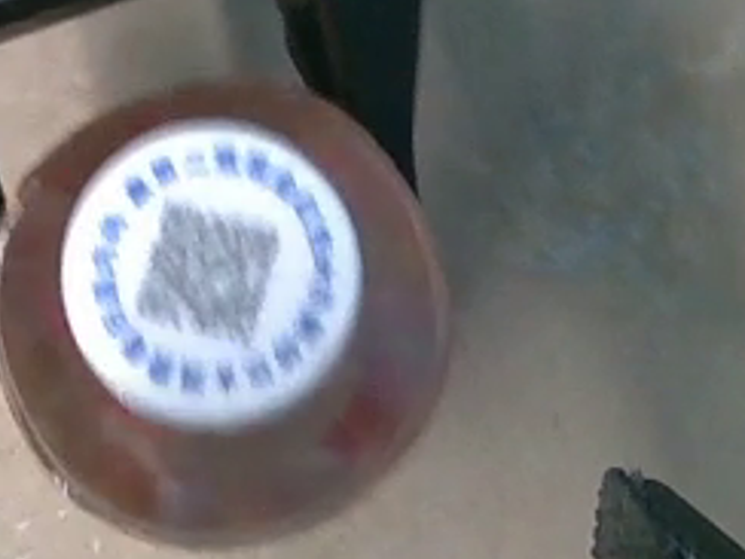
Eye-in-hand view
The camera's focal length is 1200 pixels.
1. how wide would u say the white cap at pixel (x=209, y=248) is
Something like 3.0 cm.
